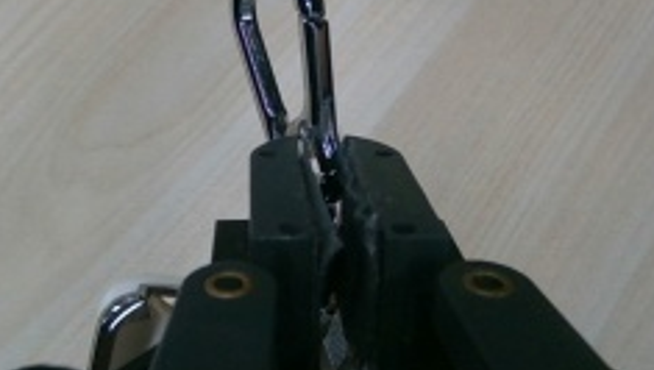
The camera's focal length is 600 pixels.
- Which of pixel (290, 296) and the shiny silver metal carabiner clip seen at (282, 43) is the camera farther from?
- The shiny silver metal carabiner clip seen at (282, 43)
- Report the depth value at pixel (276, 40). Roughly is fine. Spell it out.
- Twenty centimetres
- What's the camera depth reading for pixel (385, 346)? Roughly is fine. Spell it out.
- Eight centimetres
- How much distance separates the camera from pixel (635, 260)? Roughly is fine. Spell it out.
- Seventeen centimetres
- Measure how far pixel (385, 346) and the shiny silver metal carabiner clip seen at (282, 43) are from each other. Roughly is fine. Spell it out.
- Thirteen centimetres
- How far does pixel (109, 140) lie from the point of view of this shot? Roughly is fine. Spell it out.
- Eighteen centimetres
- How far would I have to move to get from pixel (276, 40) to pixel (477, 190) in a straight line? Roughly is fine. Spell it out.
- Eight centimetres
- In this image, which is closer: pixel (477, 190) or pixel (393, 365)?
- Pixel (393, 365)
